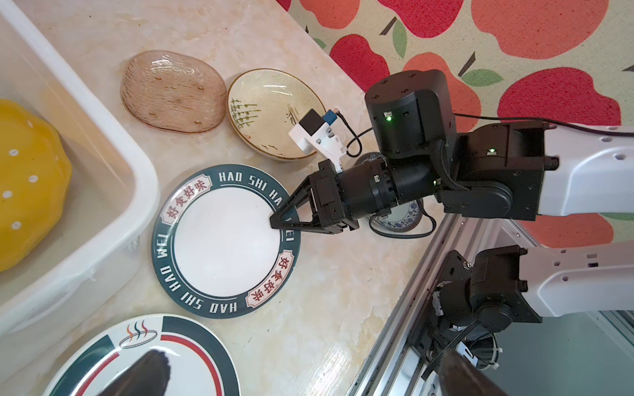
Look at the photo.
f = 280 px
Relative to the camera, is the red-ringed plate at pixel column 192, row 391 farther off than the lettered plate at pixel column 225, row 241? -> no
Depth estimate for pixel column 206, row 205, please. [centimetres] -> 37.9 cm
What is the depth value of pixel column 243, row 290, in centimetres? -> 35.5 cm
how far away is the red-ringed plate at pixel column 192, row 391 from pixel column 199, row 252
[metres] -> 0.143 m
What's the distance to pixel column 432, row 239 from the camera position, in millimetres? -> 533 mm
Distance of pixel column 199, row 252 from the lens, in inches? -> 13.8 in
